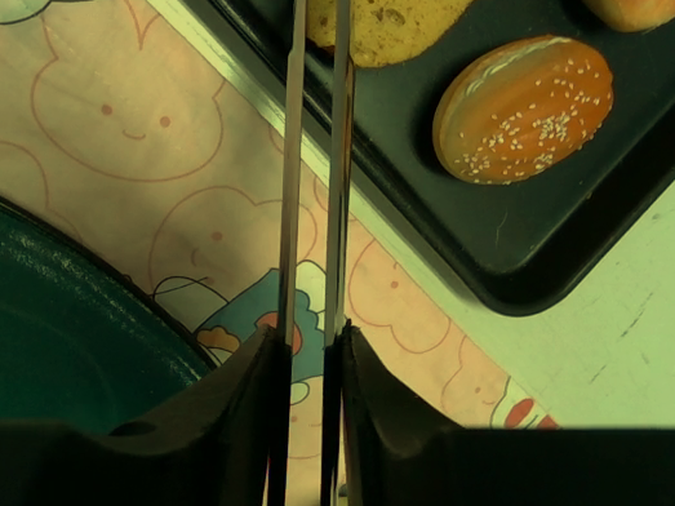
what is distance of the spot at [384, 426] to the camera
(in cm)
~7.5 centimetres
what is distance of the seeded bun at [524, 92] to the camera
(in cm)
~19.9 centimetres
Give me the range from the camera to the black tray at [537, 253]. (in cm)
~27.0 centimetres
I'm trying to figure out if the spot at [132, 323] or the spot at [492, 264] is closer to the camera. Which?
the spot at [132, 323]
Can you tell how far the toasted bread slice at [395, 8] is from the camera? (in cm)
~19.0 centimetres
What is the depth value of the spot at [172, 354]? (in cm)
~19.9 centimetres
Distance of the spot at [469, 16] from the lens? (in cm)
~22.5 centimetres
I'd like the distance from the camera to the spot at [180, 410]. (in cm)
~8.1 centimetres
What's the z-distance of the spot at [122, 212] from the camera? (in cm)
~19.8 centimetres
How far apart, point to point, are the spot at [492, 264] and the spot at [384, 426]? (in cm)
~20.4 centimetres
